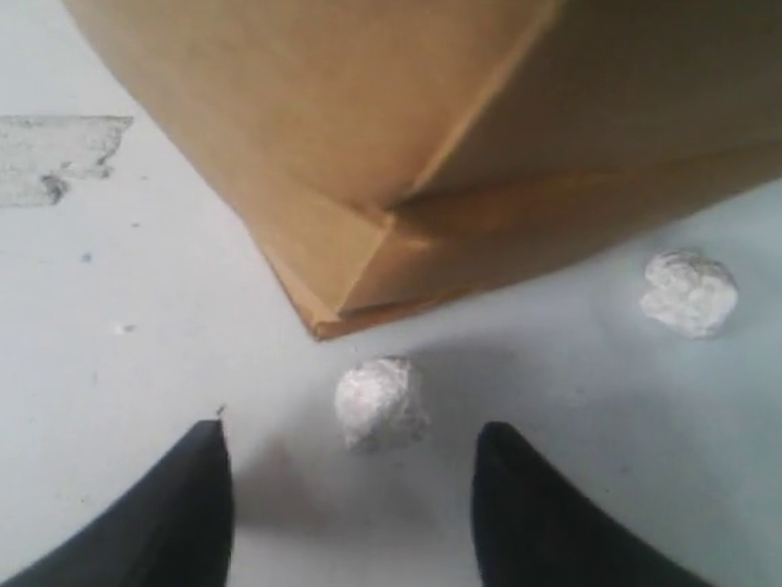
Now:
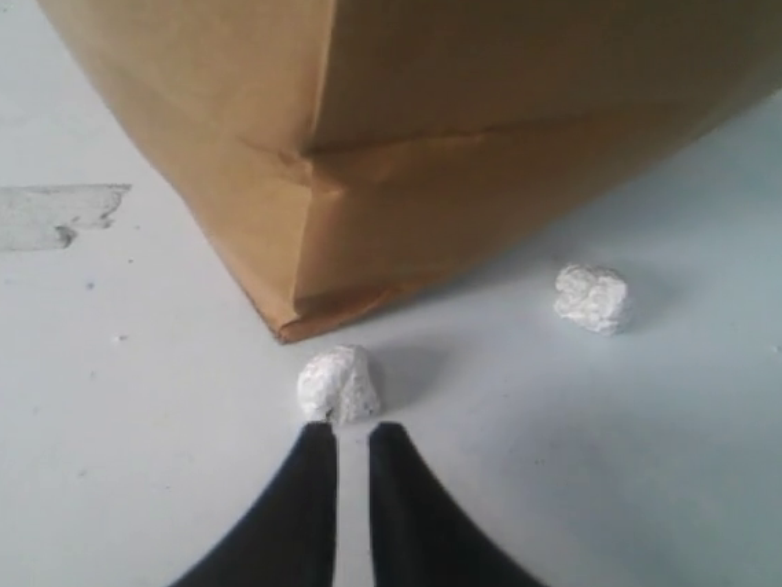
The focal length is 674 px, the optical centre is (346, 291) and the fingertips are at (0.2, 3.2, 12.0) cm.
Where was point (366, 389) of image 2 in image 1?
[417, 417]
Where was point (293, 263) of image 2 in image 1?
[347, 285]
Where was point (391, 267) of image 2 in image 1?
[465, 283]
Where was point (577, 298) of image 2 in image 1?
[674, 300]
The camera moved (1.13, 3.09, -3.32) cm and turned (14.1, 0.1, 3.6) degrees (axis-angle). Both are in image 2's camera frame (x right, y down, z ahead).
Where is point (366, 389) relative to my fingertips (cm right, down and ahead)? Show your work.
Same point in image 1: (417, 417)
Lens distortion: small
Without the rotation = (417, 417) rotated by (-14.1, -0.1, -3.6) degrees = (435, 595)
Shift in y = 595 - 389 = 206 px
Pixels from centre = 595 - 291 = 304 px
Depth = (focal length * move down - pixels from centre * move ahead) / shift = (674 * 3.09 - 304 * (-3.32)) / 206 = (2082.66 - (-1009.28)) / 206 = 3091.94 / 206 = 15.0 cm
Right of the camera = (x - centre x) * depth / focal length = (366 - 346) * 15.0 / 674 = 0.4 cm
Down from the camera = (y - centre y) * depth / focal length = (389 - 291) * 15.0 / 674 = 2.2 cm
Offset = (right, down, depth) - fingertips = (0.4, 2.2, 15.0) - (0.2, 3.2, 12.0) = (0.2, -1.0, 3.0) cm
Would closing now pinch that exact spot? no
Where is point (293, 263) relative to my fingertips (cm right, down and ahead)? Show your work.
Same point in image 1: (347, 285)
Lens distortion: small
Without the rotation = (347, 285) rotated by (-14.1, -0.1, -3.6) degrees = (351, 454)
Shift in y = 454 - 263 = 191 px
Pixels from centre = 454 - 291 = 163 px
Depth = (focal length * move down - pixels from centre * move ahead) / shift = (674 * 3.09 - 163 * (-3.32)) / 191 = (2082.66 - (-541.16)) / 191 = 2623.82 / 191 = 13.7 cm
Right of the camera = (x - centre x) * depth / focal length = (293 - 346) * 13.7 / 674 = -1.1 cm
Down from the camera = (y - centre y) * depth / focal length = (263 - 291) * 13.7 / 674 = -0.6 cm
Offset = (right, down, depth) - fingertips = (-1.1, -0.6, 13.7) - (0.2, 3.2, 12.0) = (-1.3, -3.8, 1.7) cm
Would closing now pinch that exact spot? no
